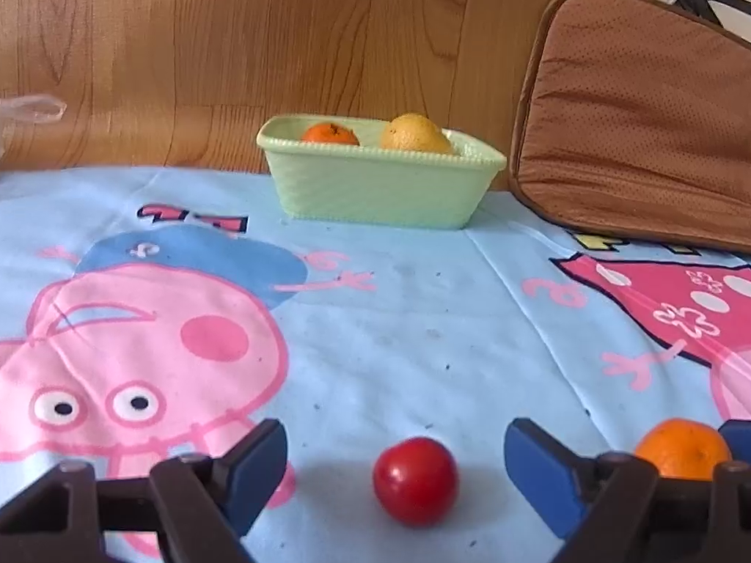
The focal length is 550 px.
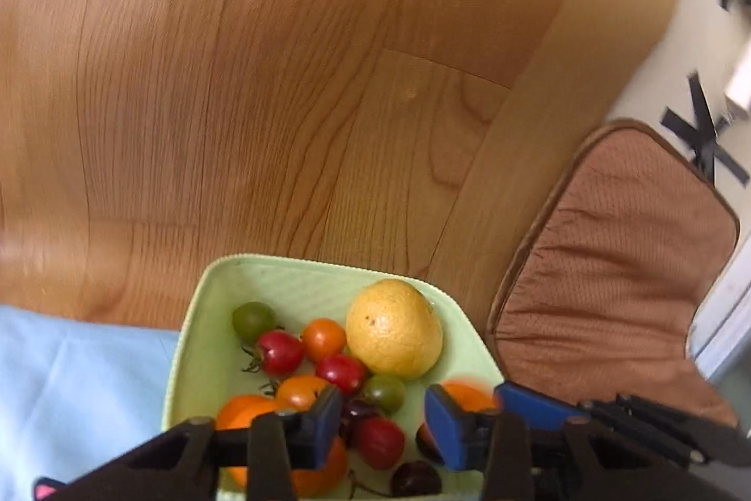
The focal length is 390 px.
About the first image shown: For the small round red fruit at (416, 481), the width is 1 in.
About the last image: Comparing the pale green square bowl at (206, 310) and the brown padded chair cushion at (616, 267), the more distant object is the brown padded chair cushion.
